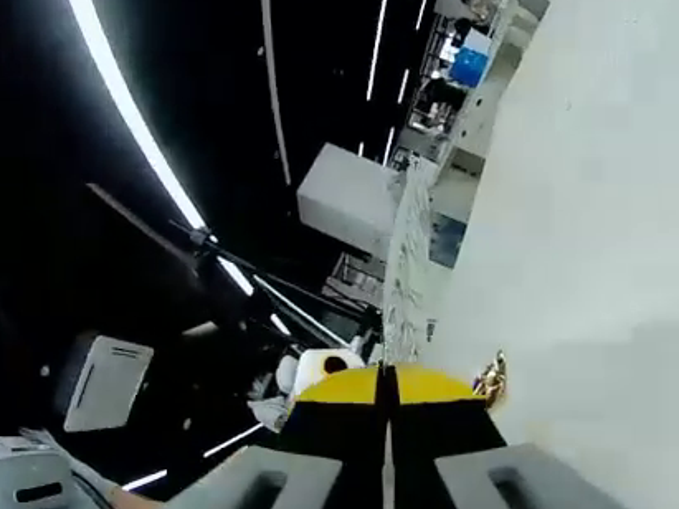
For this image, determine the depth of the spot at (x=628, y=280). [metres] Approximately 0.15 m.
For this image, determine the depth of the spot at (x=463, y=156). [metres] Approximately 3.43 m.
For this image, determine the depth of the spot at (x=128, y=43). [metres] Approximately 1.52 m.
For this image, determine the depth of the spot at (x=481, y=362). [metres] Approximately 0.35 m.
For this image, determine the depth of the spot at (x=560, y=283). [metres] Approximately 0.24 m.
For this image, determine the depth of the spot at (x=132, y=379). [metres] Approximately 2.55 m.
